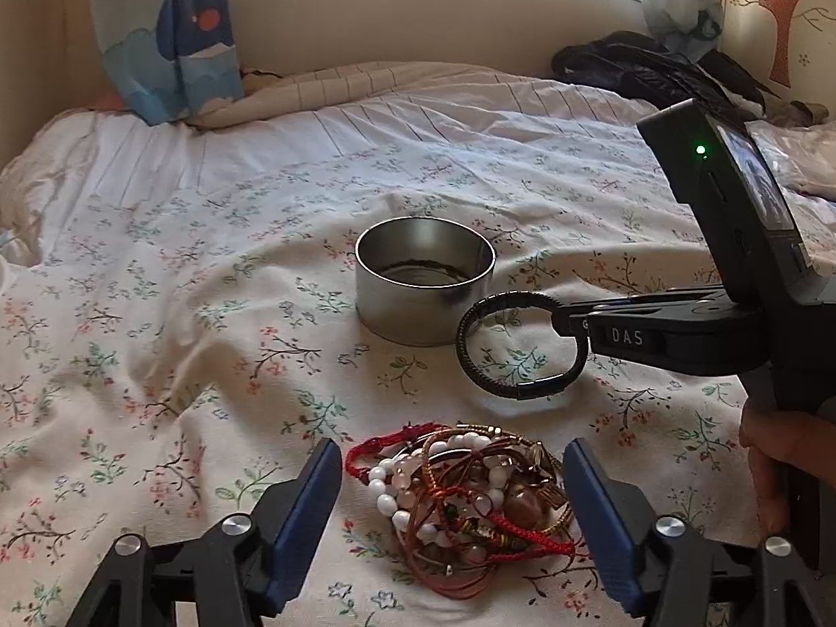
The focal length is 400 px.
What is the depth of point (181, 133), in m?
0.622
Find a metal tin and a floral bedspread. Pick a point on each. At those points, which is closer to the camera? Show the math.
Metal tin: at (421, 271), depth ≈ 32.6 cm
Floral bedspread: at (152, 360), depth ≈ 24.9 cm
Compare the depths: 24.9 < 32.6
Closer: floral bedspread
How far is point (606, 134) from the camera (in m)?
0.660
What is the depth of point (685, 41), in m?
0.962
